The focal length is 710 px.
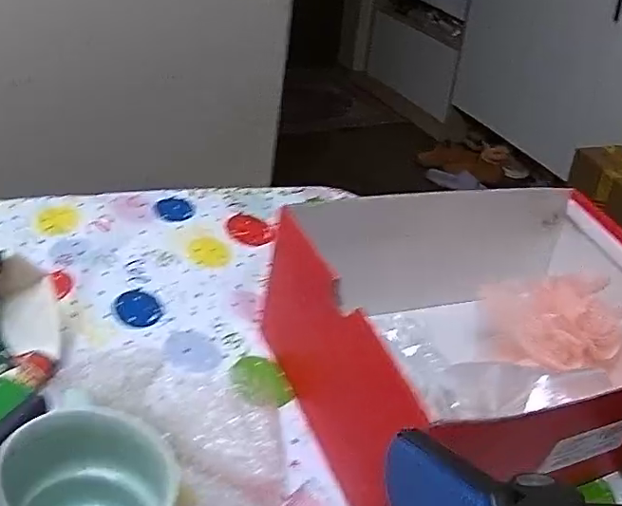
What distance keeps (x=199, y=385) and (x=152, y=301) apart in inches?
3.90

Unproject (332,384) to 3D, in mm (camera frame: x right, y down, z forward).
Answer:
(14, 78, 425)

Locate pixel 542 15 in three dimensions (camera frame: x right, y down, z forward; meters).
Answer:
(0.827, -0.803, 2.275)

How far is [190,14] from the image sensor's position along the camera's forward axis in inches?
51.23

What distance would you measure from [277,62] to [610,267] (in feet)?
3.378

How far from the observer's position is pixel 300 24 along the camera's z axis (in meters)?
3.217

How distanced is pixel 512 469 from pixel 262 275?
28.5 cm

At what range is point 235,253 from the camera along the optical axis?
615 mm

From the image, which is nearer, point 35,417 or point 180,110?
point 35,417

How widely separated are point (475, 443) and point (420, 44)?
2.778 m

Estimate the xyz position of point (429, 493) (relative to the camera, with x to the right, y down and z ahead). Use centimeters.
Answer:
(2.3, 4.3, 12.3)

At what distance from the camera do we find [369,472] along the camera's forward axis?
1.262ft

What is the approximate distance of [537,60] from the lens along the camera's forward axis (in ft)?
7.647

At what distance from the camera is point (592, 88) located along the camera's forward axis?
2.145 m

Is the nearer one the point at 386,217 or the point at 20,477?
the point at 20,477

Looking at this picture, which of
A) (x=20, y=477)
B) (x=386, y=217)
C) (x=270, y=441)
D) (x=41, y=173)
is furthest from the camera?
(x=41, y=173)

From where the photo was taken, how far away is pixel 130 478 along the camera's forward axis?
1.164 ft

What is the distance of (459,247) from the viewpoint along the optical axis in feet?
1.869

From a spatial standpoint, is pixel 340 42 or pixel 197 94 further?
pixel 340 42

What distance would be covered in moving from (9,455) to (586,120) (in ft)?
7.322

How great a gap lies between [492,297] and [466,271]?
8.5 cm

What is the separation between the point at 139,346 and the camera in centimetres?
49.5

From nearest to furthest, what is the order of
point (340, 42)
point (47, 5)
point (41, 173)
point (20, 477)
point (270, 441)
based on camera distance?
point (20, 477), point (270, 441), point (47, 5), point (41, 173), point (340, 42)
